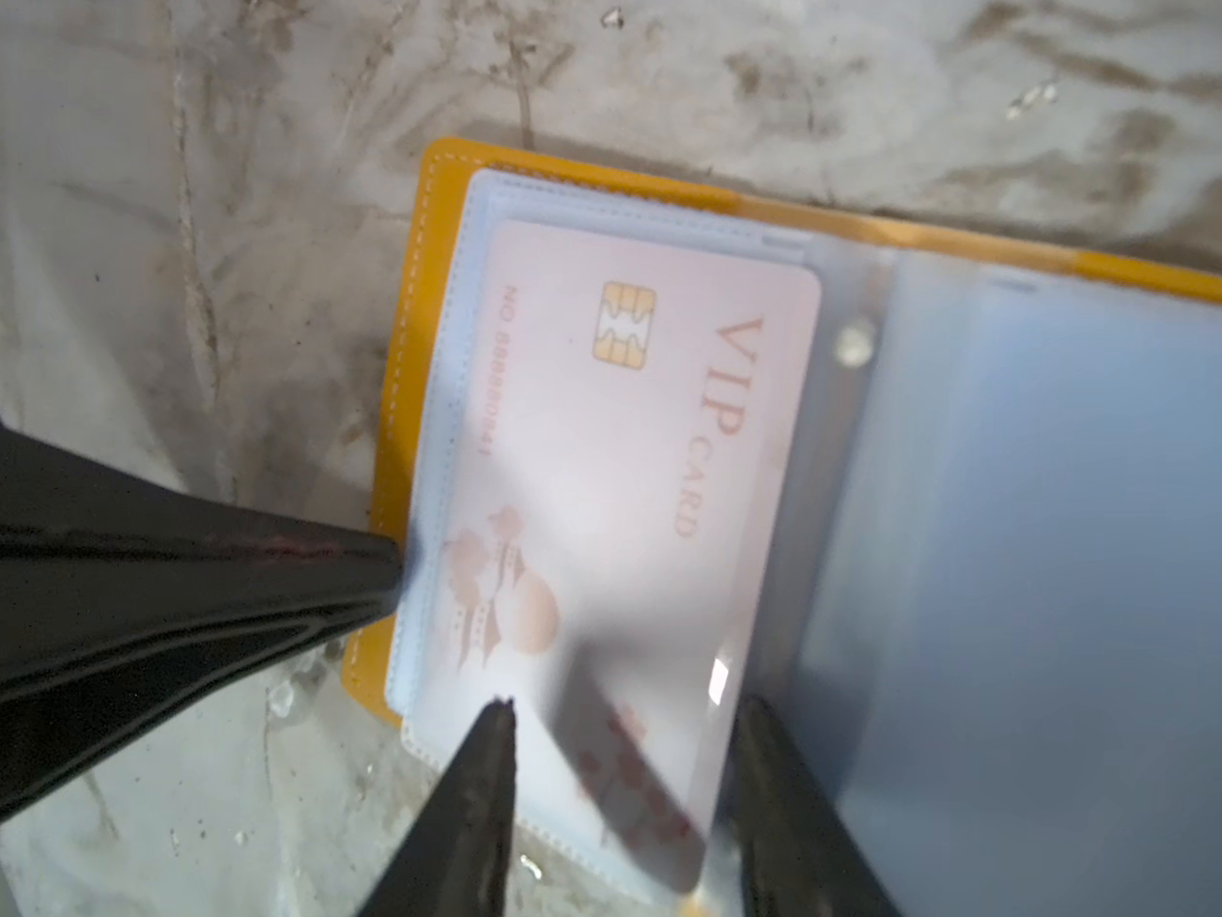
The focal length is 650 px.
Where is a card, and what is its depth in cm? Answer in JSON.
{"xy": [637, 373], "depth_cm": 9.7}
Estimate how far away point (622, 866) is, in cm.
9.7
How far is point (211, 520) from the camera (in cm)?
10.1
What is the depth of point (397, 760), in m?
0.129
